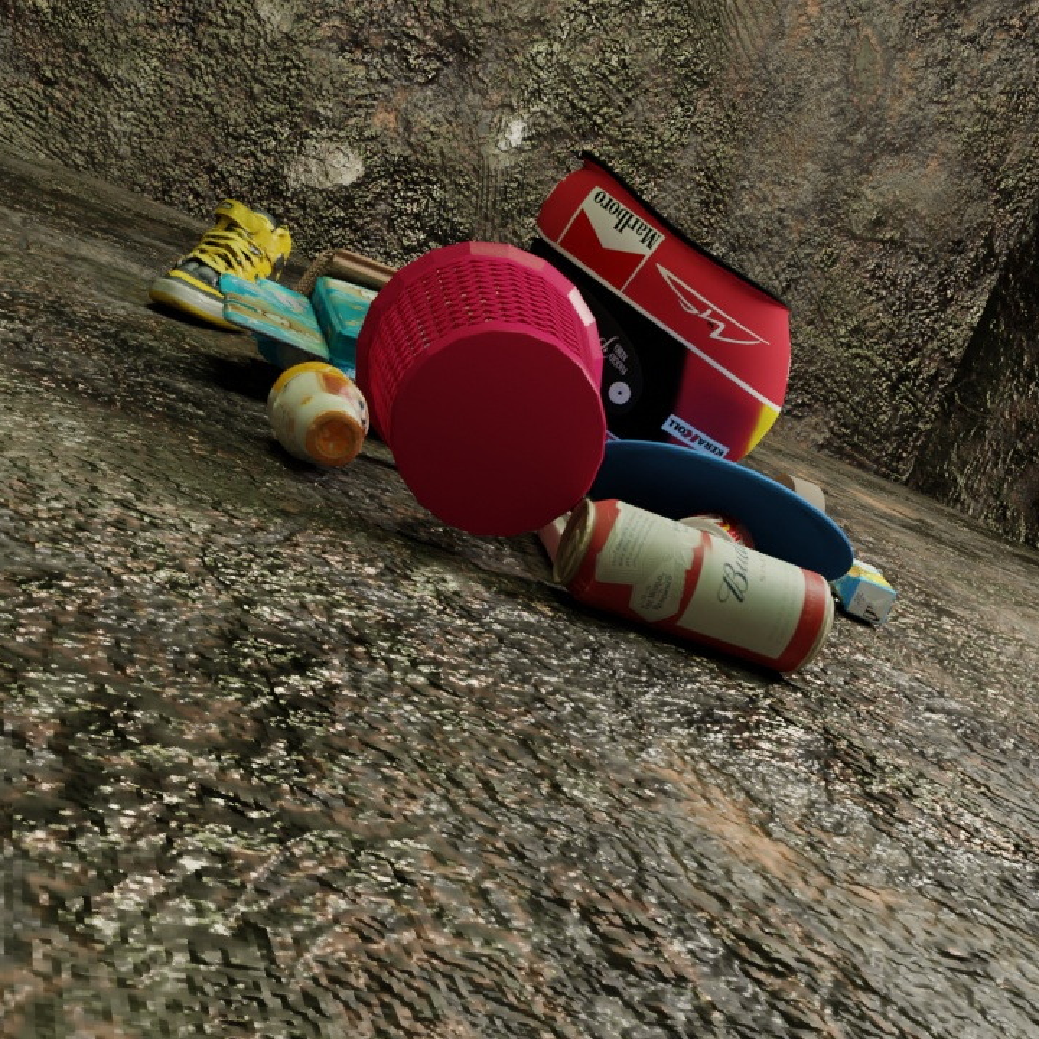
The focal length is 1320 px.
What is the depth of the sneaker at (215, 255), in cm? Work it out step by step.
Opposite edges: (260, 211), (189, 316)
Real size across the line of sight ≈ 13.1 cm
Apparent size = √((260 − 189)² + (316 − 211)²) = 127 px
Depth = focal length × real size / apparent size = 1320 × 13.1 / 127 = 136.2 cm
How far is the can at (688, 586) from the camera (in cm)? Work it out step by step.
Opposite edges: (545, 531), (830, 632)
Real size across the line of sight ≈ 18.7 cm
Apparent size = √((830 − 545)² + (632 − 531)²) = 302 px
Depth = focal length × real size / apparent size = 1320 × 18.7 / 302 = 81.7 cm
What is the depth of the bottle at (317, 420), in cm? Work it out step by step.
Opposite edges: (319, 361), (319, 467)
Real size across the line of sight ≈ 6.9 cm
Apparent size = 467 − 361 = 106 px
Depth = focal length × real size / apparent size = 1320 × 6.9 / 106 = 85.9 cm
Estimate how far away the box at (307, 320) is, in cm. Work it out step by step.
Opposite edges: (218, 283), (372, 303)
Real size across the line of sight ≈ 13.2 cm
Apparent size = √((372 − 218)² + (303 − 283)²) = 155 px
Depth = focal length × real size / apparent size = 1320 × 13.2 / 155 = 112.4 cm
